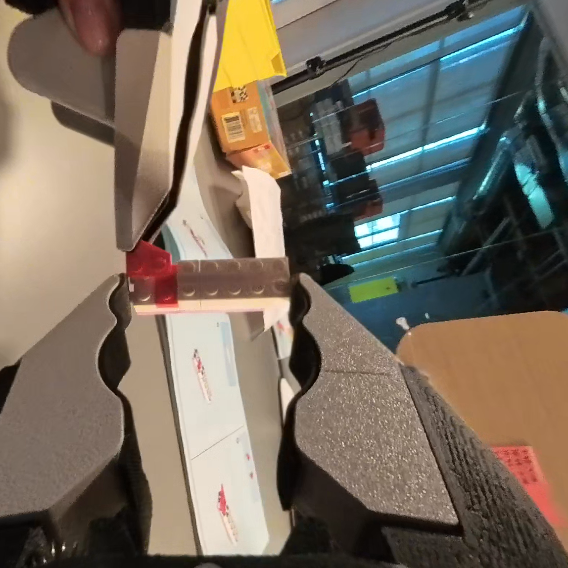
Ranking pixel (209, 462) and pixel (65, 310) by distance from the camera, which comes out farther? pixel (209, 462)
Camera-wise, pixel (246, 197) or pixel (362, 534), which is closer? pixel (362, 534)
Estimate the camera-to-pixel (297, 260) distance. ~432.4 cm
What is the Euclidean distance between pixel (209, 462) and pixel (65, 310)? ~15.0 cm
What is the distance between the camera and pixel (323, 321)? ~11.0 cm
